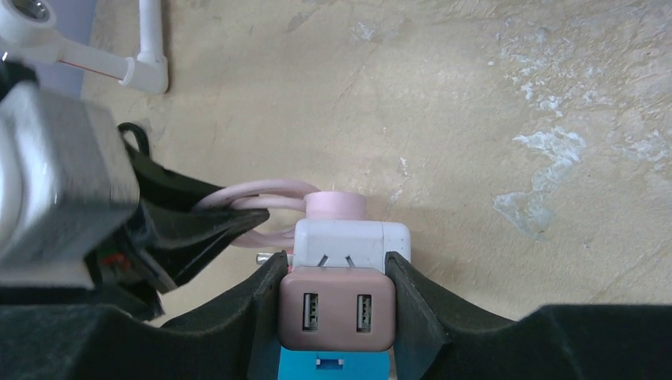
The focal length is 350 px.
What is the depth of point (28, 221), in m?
0.088
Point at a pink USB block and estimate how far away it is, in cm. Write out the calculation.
Location: (337, 300)
Endpoints: (279, 308), (394, 310)
Span in pixels = sqrt((394 - 279)**2 + (310 - 308)**2) = 115 px
Real span ~ 3.8 cm
Distance = focal length * real span / span in pixels = 350 * 3.8 / 115 = 11.6 cm
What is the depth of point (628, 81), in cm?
16.5
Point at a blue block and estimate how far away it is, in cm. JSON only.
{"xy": [360, 364], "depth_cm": 17.6}
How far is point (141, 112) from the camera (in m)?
0.471
